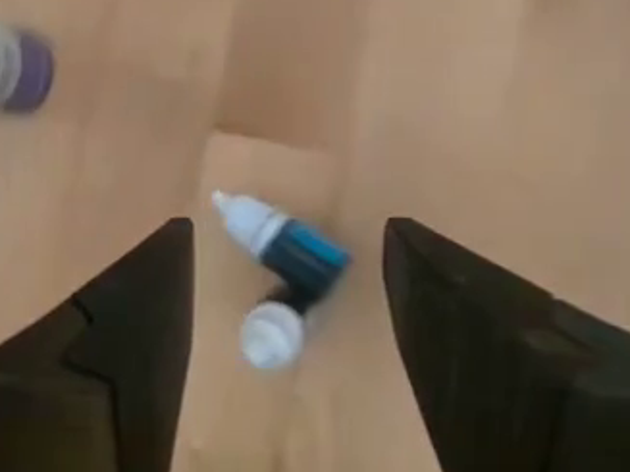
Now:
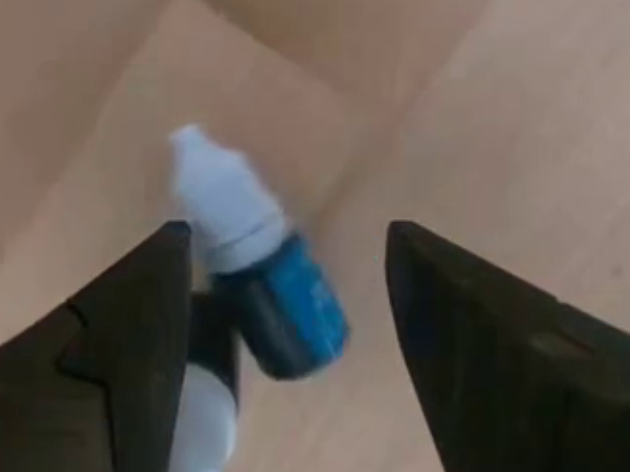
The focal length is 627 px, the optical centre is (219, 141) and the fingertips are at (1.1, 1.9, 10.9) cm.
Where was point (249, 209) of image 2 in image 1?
[258, 214]
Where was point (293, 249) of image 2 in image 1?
[291, 228]
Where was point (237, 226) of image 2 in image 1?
[255, 225]
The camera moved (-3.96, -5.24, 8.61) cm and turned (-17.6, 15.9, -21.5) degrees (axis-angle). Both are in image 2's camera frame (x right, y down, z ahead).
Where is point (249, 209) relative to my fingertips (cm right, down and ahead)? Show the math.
In image 1: (258, 214)
Lens distortion: small
Corrected for the turn = (258, 214) rotated by (17.6, -15.9, 21.5) degrees = (90, -2)
Parallax in y = -2 - 209 = -211 px
Pixels from centre = -2 - 141 = -143 px
Depth = (focal length * move down - pixels from centre * move ahead) / parallax = (627 * (-5.24) - (-143) * 8.61) / (-211) = (-3285.48 - (-1231.23)) / (-211) = -2054.25 / (-211) = 9.7 cm
Right of the camera = (x - centre x) * depth / focal length = (249 - 219) * 9.7 / 627 = 0.5 cm
Down from the camera = (y - centre y) * depth / focal length = (209 - 141) * 9.7 / 627 = 1.1 cm
Offset = (right, down, depth) - fingertips = (0.5, 1.1, 9.7) - (1.1, 1.9, 10.9) = (-0.6, -0.8, -1.2) cm
If I closed now, would that point be between the fingertips? maybe
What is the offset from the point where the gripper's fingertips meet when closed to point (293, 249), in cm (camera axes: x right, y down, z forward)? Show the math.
In image 1: (291, 228)
Lens distortion: small
Corrected for the turn = (291, 228) rotated by (17.6, -15.9, 21.5) degrees = (118, 25)
Parallax in y = 25 - 249 = -224 px
Pixels from centre = 25 - 141 = -116 px
Depth = (focal length * move down - pixels from centre * move ahead) / parallax = (627 * (-5.24) - (-116) * 8.61) / (-224) = (-3285.48 - (-998.76)) / (-224) = -2286.72 / (-224) = 10.2 cm
Right of the camera = (x - centre x) * depth / focal length = (293 - 219) * 10.2 / 627 = 1.2 cm
Down from the camera = (y - centre y) * depth / focal length = (249 - 141) * 10.2 / 627 = 1.8 cm
Offset = (right, down, depth) - fingertips = (1.2, 1.8, 10.2) - (1.1, 1.9, 10.9) = (0.1, -0.1, -0.7) cm
If I closed now, would that point be between the fingertips? yes
